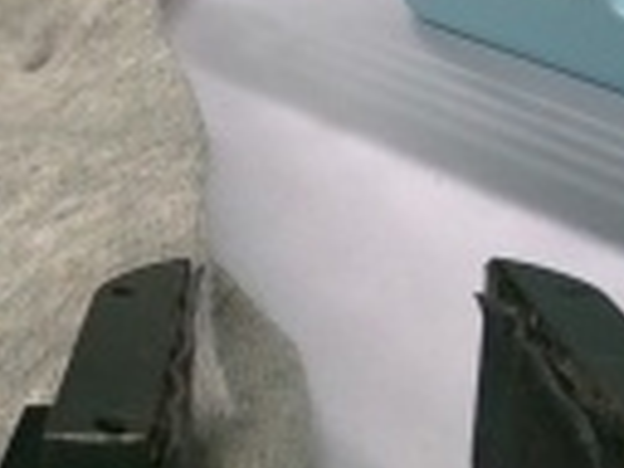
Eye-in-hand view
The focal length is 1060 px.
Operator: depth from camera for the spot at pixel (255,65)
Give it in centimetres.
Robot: 18.9 cm from the camera.
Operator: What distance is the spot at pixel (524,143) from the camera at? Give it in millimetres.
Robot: About 169 mm.
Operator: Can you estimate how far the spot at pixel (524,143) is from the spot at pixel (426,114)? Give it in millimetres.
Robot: Best guess: 17 mm.
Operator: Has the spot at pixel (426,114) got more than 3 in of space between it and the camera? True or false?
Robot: true
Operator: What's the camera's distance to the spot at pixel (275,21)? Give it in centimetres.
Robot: Close to 19.7 cm.
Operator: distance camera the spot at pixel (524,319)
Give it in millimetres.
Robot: The spot at pixel (524,319) sits about 87 mm away.
